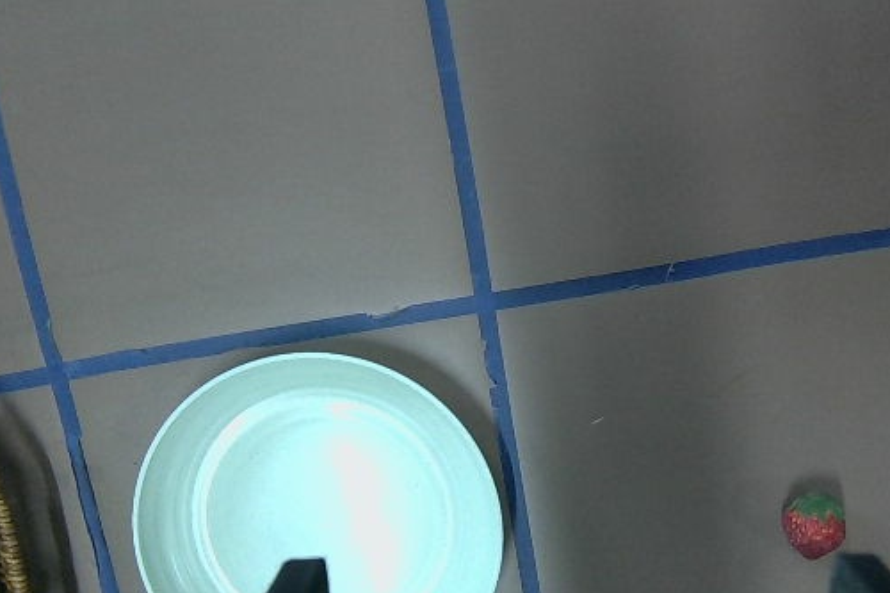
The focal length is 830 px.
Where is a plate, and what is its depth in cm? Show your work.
Position in the image: (296, 456)
Endpoints: (146, 454), (494, 591)
Size in pixels = √((494 − 146)² + (591 − 454)²) = 374 px
Physical size ≈ 19.9 cm
Depth = focal length × physical size ÷ size in pixels = 830 × 19.9 ÷ 374 = 44.2 cm
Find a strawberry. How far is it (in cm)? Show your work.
Position in the image: (810, 519)
Endpoints: (801, 495), (829, 551)
Size in pixels = √((829 − 801)² + (551 − 495)²) = 63 px
Physical size ≈ 3.2 cm
Depth = focal length × physical size ÷ size in pixels = 830 × 3.2 ÷ 63 = 42.2 cm
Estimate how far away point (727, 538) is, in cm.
46.6
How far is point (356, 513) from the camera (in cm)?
46.2
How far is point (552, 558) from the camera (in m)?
0.47
